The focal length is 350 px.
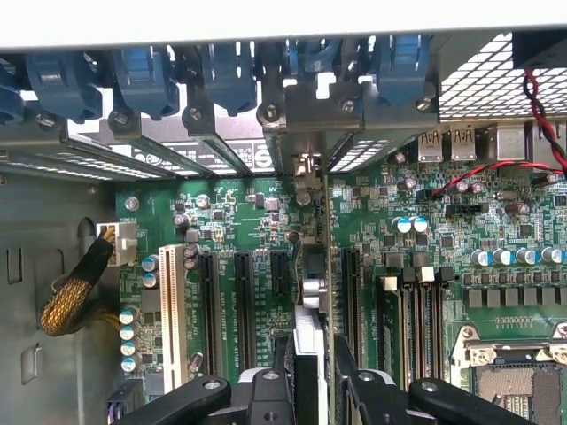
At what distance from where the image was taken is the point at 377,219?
0.203 meters

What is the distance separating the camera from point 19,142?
0.309 feet

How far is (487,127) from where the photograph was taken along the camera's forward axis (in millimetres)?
178

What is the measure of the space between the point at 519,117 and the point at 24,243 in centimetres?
23.1

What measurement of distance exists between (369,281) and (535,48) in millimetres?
152

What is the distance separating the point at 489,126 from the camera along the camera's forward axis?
0.176 m

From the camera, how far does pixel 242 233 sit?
20.4 cm

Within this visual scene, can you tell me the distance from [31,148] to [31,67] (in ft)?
0.092

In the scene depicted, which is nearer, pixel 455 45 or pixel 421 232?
pixel 455 45

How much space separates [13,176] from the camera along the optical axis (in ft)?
0.452

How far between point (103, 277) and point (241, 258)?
7.8 centimetres

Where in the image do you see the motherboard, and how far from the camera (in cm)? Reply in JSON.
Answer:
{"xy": [425, 230], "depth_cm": 20.3}

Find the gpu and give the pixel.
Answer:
(310, 310)

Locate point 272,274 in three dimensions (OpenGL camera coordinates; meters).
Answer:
(-0.006, -0.033, -0.198)

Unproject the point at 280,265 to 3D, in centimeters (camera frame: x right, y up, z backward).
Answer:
(-0.1, -2.7, -19.7)

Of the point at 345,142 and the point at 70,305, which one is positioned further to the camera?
the point at 70,305

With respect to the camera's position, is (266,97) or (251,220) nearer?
(266,97)

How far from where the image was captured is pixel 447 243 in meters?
0.202

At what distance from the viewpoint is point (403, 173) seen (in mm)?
203
